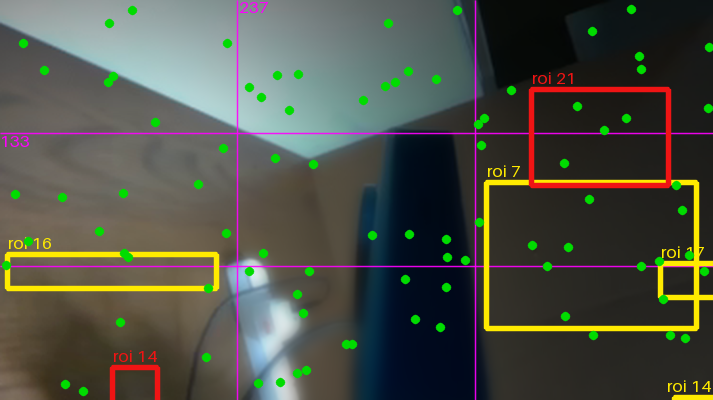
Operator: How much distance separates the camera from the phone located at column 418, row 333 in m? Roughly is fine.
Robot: 0.08m.
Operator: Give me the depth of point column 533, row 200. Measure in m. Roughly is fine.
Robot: 1.07m.
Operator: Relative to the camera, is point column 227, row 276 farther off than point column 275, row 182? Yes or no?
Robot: No.
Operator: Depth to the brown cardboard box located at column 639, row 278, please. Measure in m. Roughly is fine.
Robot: 1.01m.
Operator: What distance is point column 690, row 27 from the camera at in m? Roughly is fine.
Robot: 1.02m.
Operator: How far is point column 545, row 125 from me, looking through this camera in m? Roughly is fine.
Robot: 1.07m.
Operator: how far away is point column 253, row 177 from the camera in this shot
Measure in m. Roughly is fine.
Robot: 0.95m.
